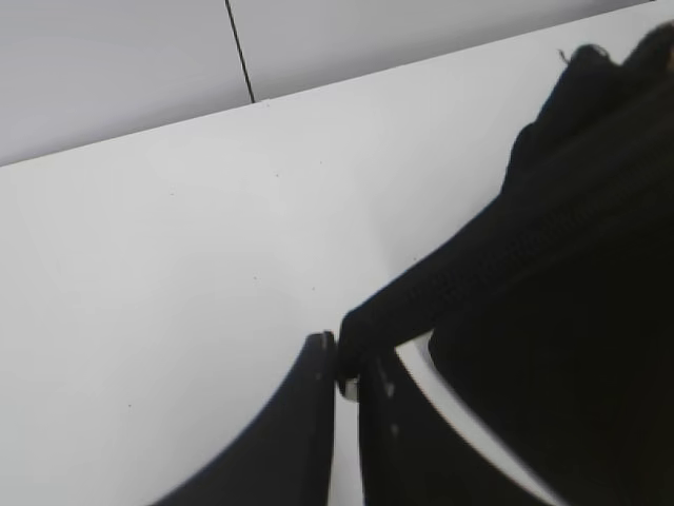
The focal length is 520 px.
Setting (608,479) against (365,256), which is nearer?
(608,479)

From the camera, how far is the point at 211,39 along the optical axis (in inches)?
15.77

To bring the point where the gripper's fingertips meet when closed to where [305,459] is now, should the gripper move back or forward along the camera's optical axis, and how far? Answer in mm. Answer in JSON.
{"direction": "back", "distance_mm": 49}

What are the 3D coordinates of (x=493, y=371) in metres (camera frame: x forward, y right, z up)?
(0.260, 0.078, -0.068)

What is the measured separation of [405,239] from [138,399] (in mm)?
179

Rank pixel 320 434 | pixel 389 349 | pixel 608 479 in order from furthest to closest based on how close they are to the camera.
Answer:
pixel 608 479 > pixel 389 349 > pixel 320 434

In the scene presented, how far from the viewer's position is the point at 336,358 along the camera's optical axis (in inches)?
4.08

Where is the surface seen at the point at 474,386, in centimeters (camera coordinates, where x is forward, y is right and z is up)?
(26.1, 6.9, -7.5)

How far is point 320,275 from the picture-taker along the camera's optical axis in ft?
1.038

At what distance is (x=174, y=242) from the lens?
0.342 metres

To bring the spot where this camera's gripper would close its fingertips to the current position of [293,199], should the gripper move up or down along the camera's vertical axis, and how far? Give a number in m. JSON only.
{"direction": "up", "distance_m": 0.056}

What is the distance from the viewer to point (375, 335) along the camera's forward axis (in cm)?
10.6

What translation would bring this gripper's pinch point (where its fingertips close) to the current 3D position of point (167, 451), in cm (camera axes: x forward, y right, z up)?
(14.1, -8.7, -7.6)

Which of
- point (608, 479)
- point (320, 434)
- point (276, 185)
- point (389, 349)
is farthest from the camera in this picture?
point (276, 185)

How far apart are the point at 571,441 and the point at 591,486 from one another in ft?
0.065

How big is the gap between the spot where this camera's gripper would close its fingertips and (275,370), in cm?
17.1

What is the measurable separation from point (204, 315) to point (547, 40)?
0.361 m

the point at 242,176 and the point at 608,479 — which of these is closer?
the point at 608,479

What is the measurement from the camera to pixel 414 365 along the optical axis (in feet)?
0.915

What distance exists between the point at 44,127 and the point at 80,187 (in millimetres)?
72

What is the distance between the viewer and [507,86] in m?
0.411

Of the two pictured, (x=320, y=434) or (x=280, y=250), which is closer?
(x=320, y=434)

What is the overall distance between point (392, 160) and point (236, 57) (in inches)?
6.18

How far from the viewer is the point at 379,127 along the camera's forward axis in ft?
1.288

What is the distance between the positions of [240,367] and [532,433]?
15.2 centimetres

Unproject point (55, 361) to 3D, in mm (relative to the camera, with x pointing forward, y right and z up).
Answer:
(297, -160, -71)

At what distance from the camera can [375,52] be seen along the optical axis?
1.507 feet
